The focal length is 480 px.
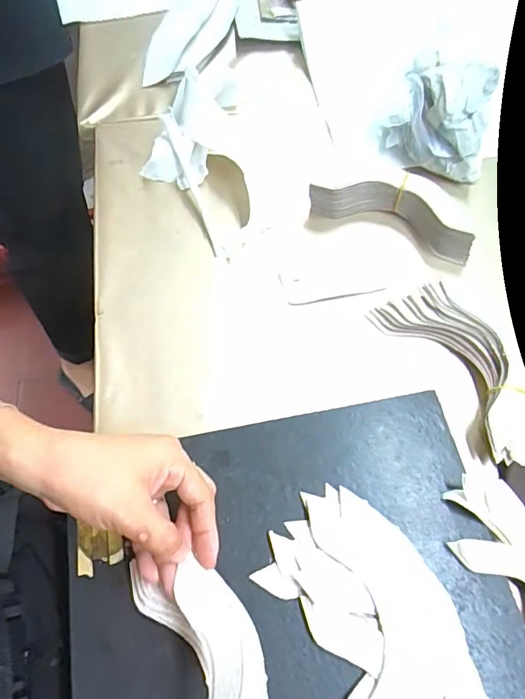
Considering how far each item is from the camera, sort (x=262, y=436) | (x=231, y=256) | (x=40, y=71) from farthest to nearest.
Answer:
(x=40, y=71)
(x=231, y=256)
(x=262, y=436)

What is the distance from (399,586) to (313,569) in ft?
0.199

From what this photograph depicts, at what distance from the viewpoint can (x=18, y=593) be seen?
342mm

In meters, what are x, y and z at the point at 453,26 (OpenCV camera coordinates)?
(0.210, -0.357, 0.529)

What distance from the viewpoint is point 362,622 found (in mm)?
324

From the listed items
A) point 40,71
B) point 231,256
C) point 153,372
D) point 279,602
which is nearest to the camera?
point 279,602

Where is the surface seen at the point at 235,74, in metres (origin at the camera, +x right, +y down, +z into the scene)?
(-0.035, -0.354, 0.616)

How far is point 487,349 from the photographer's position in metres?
0.424

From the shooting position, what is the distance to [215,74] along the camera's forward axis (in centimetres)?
60.1

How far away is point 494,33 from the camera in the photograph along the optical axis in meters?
0.516

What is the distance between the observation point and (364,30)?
58.5 cm

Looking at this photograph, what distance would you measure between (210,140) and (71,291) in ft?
1.657

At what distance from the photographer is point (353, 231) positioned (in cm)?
51.4

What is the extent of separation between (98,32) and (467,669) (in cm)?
78.9

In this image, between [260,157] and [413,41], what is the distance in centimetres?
21.5

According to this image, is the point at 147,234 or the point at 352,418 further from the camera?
the point at 147,234

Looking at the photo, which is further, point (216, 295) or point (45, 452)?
point (216, 295)

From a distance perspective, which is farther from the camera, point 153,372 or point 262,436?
point 153,372

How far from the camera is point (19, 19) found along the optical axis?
0.580 m

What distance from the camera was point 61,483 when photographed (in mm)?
271

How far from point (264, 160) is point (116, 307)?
0.248 m

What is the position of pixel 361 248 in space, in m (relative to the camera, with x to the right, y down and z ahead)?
(0.103, -0.106, 0.499)

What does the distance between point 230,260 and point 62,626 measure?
344mm
